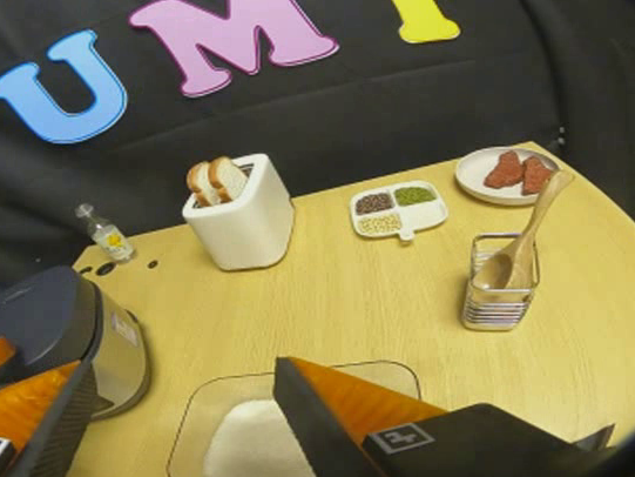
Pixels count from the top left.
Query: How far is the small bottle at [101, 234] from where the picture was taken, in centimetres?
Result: 77.0 cm
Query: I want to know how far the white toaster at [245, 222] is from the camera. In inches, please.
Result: 23.1 in
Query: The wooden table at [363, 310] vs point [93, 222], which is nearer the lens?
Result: the wooden table at [363, 310]
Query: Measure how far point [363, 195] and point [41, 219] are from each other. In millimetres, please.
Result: 854 mm
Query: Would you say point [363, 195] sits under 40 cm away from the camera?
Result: nope
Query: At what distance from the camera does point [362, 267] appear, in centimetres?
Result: 60.0 cm
